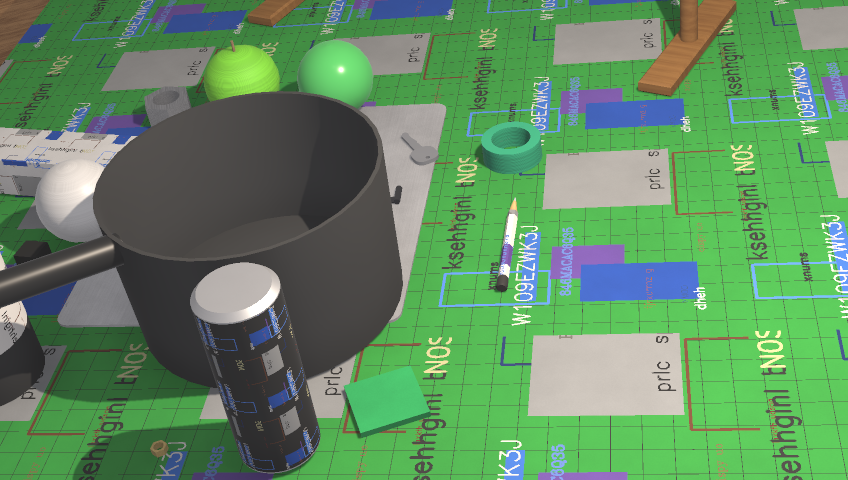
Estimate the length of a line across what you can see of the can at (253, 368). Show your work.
Physical span ≈ 5.2 cm
Opposite edges: (215, 381), (299, 354)
Apparent span = √((299 − 215)² + (381 − 354)²) = 88 px
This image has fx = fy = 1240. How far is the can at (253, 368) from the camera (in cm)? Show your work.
Depth = focal length × physical span ÷ apparent span = 1240 × 5.2 ÷ 88 = 73.3 cm
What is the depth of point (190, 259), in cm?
77.3
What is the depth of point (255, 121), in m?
0.938
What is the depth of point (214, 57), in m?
1.102
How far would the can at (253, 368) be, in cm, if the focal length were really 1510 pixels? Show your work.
Depth = focal length × physical span ÷ apparent span = 1510 × 5.2 ÷ 88 = 89.2 cm
